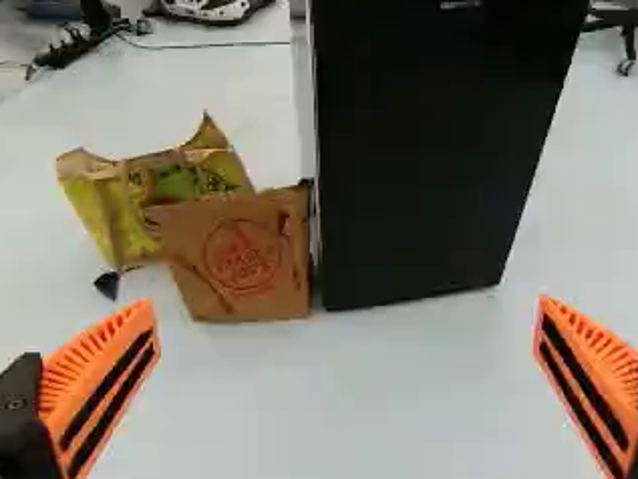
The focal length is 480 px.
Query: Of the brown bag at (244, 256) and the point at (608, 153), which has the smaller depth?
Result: Closer: the brown bag at (244, 256)
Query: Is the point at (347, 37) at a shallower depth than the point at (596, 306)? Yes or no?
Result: yes
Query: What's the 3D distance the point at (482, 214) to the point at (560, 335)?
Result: Best guess: 905 mm.
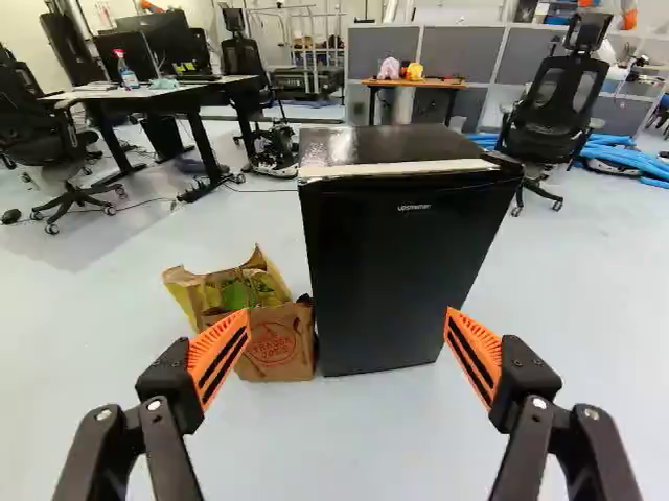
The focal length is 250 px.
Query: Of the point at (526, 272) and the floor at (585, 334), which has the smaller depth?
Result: Closer: the floor at (585, 334)
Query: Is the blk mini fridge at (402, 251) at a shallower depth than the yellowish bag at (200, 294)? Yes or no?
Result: yes
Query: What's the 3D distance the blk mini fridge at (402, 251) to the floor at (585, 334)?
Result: Best guess: 1128 mm.
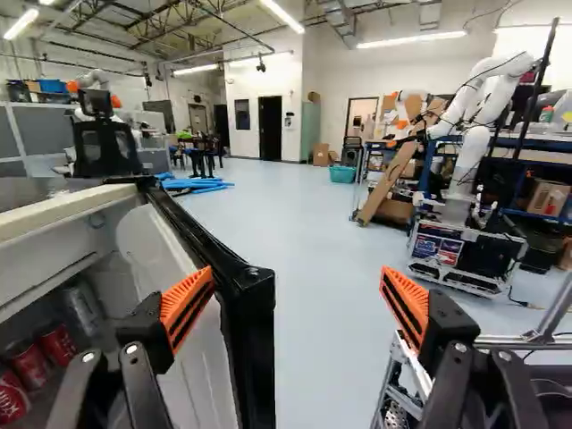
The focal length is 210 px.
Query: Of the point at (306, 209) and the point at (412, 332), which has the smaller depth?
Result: Closer: the point at (412, 332)
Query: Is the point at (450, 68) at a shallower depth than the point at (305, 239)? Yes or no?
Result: no
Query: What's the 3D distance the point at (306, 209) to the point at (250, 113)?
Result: Best guess: 5890 mm.
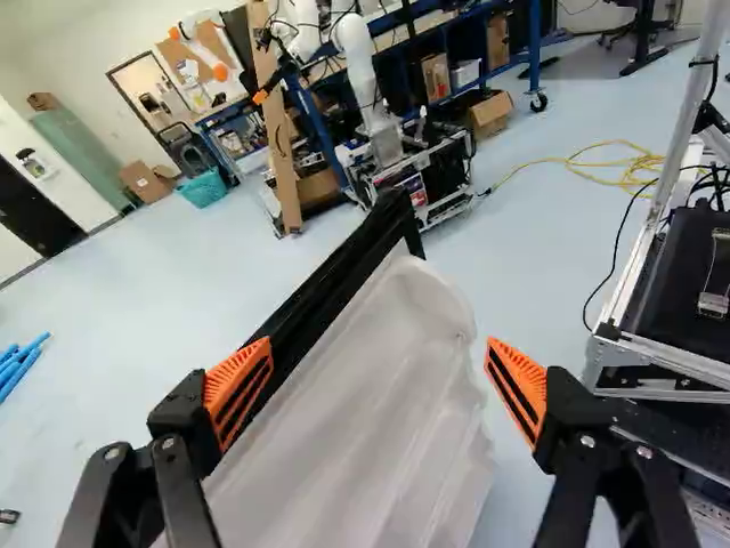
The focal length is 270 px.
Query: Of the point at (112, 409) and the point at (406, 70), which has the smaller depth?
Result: Closer: the point at (112, 409)
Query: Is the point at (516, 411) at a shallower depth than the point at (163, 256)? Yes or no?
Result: yes
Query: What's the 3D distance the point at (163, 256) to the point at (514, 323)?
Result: Best guess: 3321 mm.
